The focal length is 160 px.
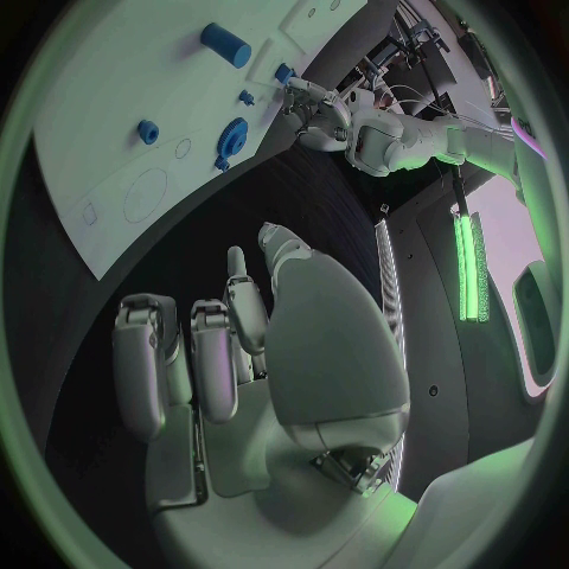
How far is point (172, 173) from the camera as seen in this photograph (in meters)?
0.151

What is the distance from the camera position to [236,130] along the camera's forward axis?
191 mm

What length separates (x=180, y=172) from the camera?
16.4 cm

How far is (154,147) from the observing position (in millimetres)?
103

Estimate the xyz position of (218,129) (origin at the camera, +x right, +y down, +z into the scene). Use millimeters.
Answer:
(-84, -170, 171)

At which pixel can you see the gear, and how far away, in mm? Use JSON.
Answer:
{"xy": [232, 139], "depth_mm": 197}

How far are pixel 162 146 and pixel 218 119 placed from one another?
8.5cm

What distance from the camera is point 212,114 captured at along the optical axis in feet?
0.463

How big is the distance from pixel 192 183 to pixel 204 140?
58 mm

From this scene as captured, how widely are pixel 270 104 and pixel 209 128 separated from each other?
148mm

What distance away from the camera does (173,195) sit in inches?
7.00

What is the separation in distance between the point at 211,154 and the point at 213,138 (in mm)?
25

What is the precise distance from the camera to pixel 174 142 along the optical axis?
123mm

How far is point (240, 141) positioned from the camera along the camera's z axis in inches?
8.34

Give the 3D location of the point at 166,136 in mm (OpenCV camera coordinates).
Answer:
(-112, -116, 108)
